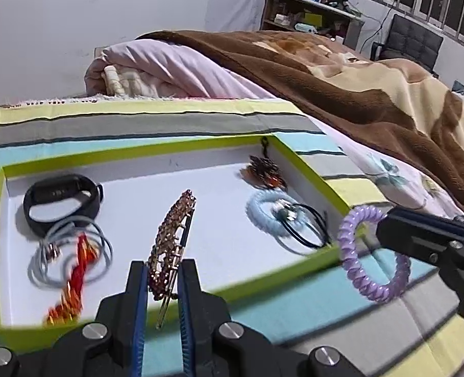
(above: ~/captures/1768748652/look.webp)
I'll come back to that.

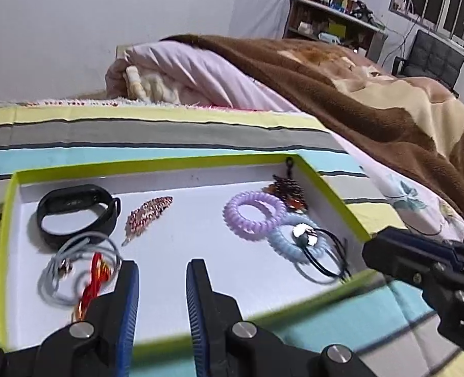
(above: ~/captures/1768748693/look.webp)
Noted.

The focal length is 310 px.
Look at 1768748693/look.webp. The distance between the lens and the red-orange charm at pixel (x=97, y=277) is eighteen centimetres.
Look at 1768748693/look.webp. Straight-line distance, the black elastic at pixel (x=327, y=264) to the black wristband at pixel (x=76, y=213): twenty-one centimetres.
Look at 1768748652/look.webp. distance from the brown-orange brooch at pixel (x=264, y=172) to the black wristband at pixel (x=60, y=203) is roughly nineteen centimetres
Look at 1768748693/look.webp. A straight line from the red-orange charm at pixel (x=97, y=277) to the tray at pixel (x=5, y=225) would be seven centimetres long.
